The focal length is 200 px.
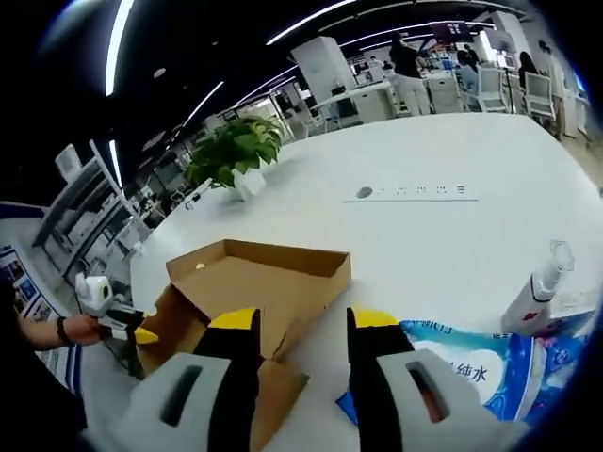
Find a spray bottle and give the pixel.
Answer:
(537, 292)

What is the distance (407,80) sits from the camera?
1.641m

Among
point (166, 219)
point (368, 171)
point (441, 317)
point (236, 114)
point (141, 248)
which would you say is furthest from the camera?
point (236, 114)

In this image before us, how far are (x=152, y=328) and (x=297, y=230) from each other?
364 millimetres

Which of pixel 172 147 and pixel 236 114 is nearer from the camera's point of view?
pixel 172 147

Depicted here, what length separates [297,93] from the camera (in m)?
5.043

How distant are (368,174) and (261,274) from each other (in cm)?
34.3

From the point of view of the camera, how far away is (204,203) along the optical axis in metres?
1.004

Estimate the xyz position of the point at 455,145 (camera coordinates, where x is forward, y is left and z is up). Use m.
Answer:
(0.382, -0.408, 0.206)

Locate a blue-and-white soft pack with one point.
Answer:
(471,363)

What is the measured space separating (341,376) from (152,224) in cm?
552.2

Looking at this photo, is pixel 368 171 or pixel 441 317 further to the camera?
pixel 368 171

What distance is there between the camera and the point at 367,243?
304 mm

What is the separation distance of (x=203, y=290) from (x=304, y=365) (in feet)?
0.615

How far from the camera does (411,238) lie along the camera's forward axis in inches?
10.51

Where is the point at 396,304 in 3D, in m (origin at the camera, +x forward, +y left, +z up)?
(0.206, -0.114, -0.099)

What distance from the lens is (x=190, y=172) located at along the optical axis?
606 millimetres

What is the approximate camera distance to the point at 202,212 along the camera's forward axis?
2.958 ft

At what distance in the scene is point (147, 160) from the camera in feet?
14.081
